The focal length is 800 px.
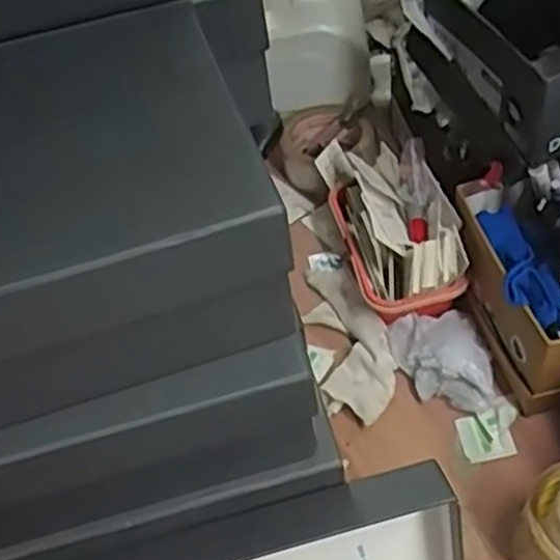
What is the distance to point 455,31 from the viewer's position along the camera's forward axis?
2.199ft

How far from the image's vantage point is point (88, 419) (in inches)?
16.02

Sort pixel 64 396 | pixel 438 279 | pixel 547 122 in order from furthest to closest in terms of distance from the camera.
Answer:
pixel 438 279, pixel 547 122, pixel 64 396

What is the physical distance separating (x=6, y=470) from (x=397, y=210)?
1.549 ft

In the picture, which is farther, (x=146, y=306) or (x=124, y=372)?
(x=124, y=372)

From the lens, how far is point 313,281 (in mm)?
795

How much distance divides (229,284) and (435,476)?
198mm

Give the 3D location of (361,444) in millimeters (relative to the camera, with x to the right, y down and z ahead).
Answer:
(71, 143, 679)

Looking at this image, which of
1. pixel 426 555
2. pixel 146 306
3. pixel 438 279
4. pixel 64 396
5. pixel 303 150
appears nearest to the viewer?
pixel 146 306

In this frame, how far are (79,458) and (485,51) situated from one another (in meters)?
0.46

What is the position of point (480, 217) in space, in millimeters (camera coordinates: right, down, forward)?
(179, -56, 704)

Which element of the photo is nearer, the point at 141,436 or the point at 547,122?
the point at 141,436

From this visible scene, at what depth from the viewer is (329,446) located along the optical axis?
1.552ft

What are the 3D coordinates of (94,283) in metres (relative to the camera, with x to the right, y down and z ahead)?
(-0.077, 0.002, 0.343)

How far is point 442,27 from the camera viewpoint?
26.74 inches

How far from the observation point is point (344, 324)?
2.476 ft

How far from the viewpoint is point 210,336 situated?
15.60 inches

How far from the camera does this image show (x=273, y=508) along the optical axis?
49.3 cm

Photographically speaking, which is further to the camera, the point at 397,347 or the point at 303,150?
the point at 303,150

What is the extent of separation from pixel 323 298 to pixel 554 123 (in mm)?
279

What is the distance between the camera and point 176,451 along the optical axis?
16.62 inches

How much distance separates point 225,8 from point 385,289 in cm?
34.9

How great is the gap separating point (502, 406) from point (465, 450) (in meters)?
0.06
